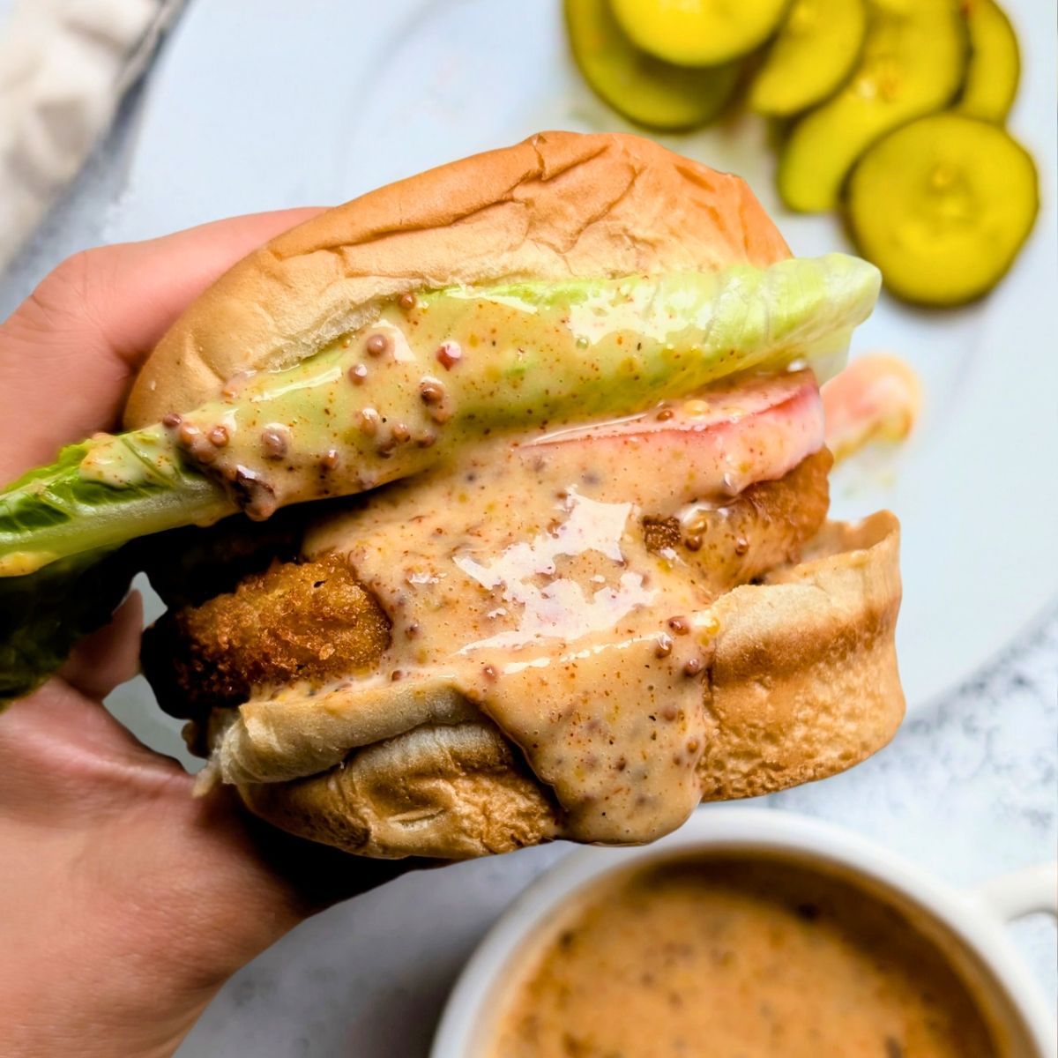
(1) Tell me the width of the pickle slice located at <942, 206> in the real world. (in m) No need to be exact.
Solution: Approximately 0.04 meters.
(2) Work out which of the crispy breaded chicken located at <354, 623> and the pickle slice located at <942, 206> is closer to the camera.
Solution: The crispy breaded chicken.
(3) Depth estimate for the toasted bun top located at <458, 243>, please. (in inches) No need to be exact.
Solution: Approximately 10 inches.
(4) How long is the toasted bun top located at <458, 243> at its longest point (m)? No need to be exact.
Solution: Approximately 0.09 meters.
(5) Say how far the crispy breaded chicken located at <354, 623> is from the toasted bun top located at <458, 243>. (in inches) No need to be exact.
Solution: Approximately 2 inches.
